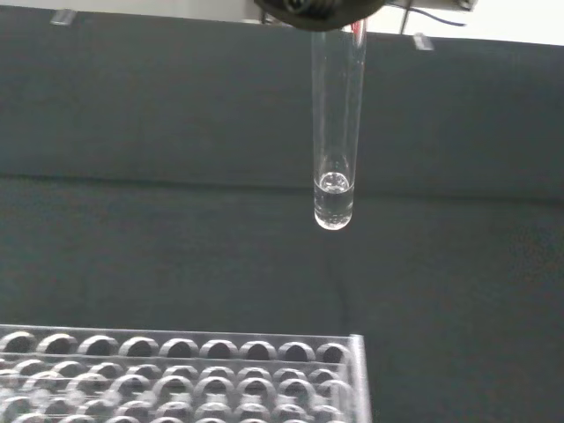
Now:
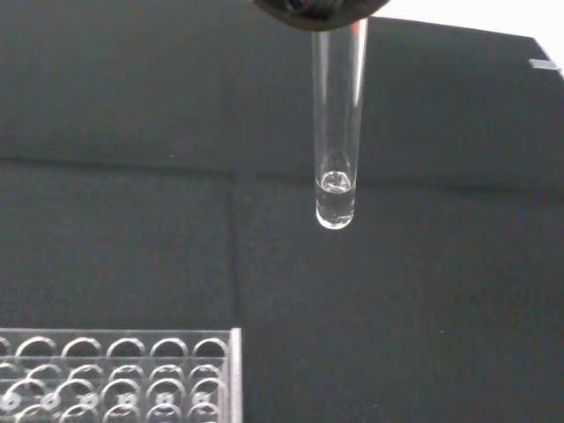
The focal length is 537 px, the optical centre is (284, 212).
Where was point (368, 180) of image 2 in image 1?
[465, 193]
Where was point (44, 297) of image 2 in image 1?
[170, 305]
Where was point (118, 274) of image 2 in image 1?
[233, 285]
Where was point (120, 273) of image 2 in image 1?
[235, 284]
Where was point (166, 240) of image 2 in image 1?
[274, 253]
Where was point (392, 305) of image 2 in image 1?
[500, 317]
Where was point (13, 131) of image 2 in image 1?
[132, 156]
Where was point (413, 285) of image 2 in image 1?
[520, 298]
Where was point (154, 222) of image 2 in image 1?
[262, 236]
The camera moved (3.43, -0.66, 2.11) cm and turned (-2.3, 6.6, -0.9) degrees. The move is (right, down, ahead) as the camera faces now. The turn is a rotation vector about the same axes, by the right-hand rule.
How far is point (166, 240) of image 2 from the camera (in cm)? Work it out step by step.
In image 1: (274, 253)
Lens distortion: small
With the camera's turn undone = (274, 253) rotated by (2.3, -6.6, 0.9) degrees = (211, 231)
Shift in x = 211 − 166 = 45 px
Pixels from centre = 211 − 284 = -73 px
Depth = (focal length × move right − pixels from centre × move ahead) ÷ shift = (537 × 3.43 − (-73) × 2.11) ÷ 45 = (1841.91 − (-154.03)) ÷ 45 = 1995.94 ÷ 45 = 44.4 cm
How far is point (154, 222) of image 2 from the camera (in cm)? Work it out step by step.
In image 1: (262, 236)
Lens distortion: small
With the camera's turn undone = (262, 236) rotated by (2.3, -6.6, 0.9) degrees = (199, 214)
Shift in x = 199 − 154 = 45 px
Pixels from centre = 199 − 284 = -85 px
Depth = (focal length × move right − pixels from centre × move ahead) ÷ shift = (537 × 3.43 − (-85) × 2.11) ÷ 45 = (1841.91 − (-179.35)) ÷ 45 = 2021.26 ÷ 45 = 44.9 cm
